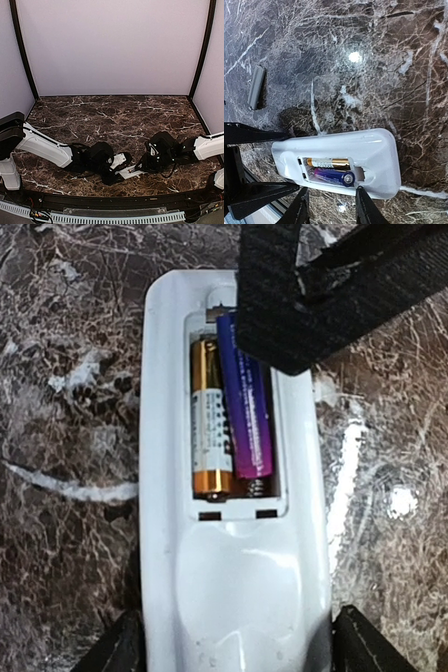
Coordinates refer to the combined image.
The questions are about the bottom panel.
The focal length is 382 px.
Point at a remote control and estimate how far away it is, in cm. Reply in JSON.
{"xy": [236, 585], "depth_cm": 8.4}
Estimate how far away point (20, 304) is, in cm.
12.3
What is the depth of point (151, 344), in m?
0.103
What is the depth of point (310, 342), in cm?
6.8
